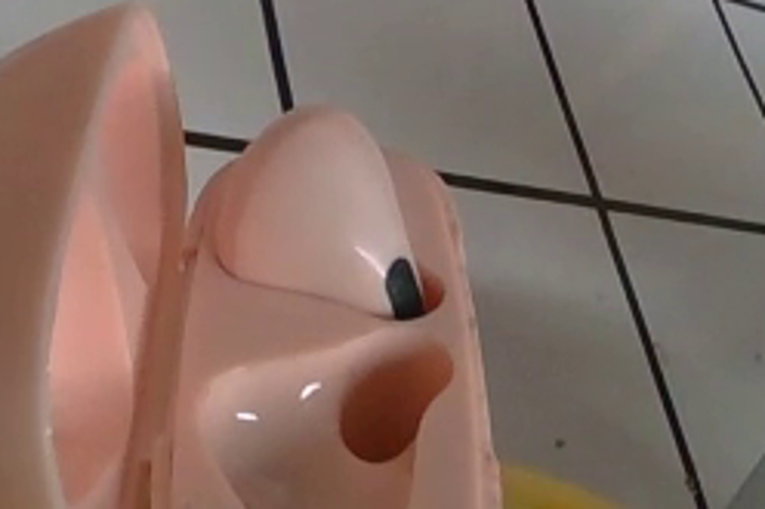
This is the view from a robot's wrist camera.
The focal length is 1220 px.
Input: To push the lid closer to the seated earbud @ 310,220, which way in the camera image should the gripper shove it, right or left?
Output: Right
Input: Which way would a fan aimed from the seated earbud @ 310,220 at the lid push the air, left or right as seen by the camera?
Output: Left
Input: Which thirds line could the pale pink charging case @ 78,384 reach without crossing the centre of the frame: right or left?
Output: Left
